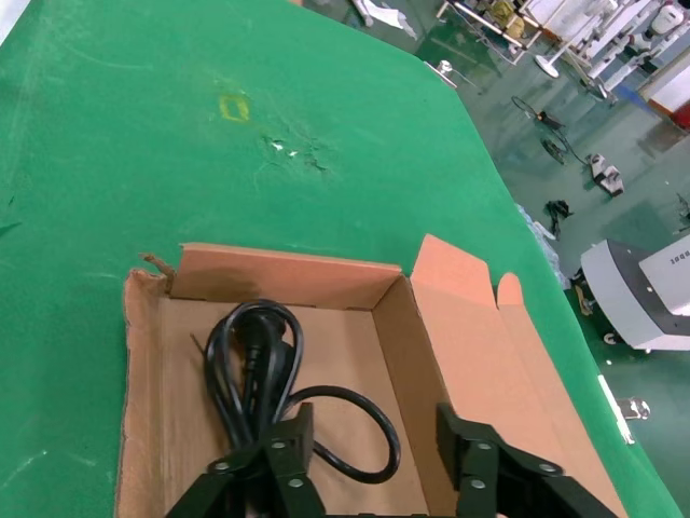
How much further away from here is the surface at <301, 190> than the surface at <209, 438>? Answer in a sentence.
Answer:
Behind the surface at <209, 438>, at a greater camera distance, sits the surface at <301, 190>, by 6.8 inches.
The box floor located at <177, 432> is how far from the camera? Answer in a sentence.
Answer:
The box floor located at <177, 432> sits 9.9 inches from the camera.
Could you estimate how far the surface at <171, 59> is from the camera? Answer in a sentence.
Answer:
The estimated depth of the surface at <171, 59> from the camera is 17.4 inches.
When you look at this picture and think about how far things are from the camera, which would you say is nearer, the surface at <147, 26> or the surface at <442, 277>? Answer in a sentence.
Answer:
Comparing how far the surface at <147, 26> and the surface at <442, 277> are from the camera, the nearer is the surface at <442, 277>.
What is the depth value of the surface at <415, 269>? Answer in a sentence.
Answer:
From where the picture was taken, the surface at <415, 269> is about 14.2 inches away.
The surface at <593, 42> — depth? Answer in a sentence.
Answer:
The z-distance from the camera to the surface at <593, 42> is 198.1 inches.
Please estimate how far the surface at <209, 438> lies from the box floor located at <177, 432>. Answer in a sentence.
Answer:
The straight-line distance between the surface at <209, 438> and the box floor located at <177, 432> is 0.8 inches.
